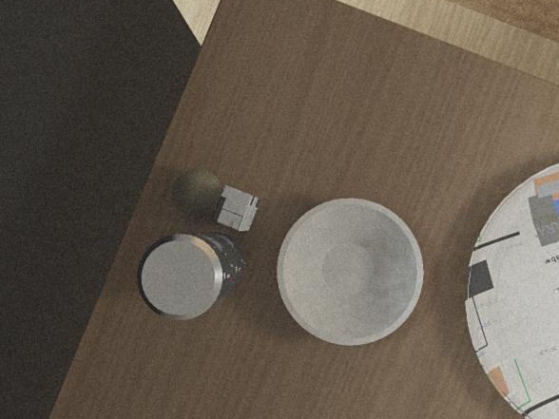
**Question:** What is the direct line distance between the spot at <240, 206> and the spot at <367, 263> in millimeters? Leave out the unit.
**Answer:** 125

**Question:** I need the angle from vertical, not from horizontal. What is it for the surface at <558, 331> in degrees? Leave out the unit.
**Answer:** 90

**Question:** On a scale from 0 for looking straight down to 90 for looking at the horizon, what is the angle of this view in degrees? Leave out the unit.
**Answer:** 4

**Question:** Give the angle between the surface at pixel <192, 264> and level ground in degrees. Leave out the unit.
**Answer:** 0

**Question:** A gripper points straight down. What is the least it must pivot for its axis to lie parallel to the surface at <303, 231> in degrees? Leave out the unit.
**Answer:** 45

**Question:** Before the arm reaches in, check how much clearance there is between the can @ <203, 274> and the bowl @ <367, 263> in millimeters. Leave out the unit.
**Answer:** 28

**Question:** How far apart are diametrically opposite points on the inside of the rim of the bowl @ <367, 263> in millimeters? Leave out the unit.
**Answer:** 105

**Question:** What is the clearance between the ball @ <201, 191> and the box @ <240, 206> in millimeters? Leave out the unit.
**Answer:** 6

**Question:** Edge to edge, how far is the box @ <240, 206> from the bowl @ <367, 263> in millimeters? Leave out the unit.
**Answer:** 32

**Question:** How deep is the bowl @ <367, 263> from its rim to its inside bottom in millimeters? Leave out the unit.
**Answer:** 27

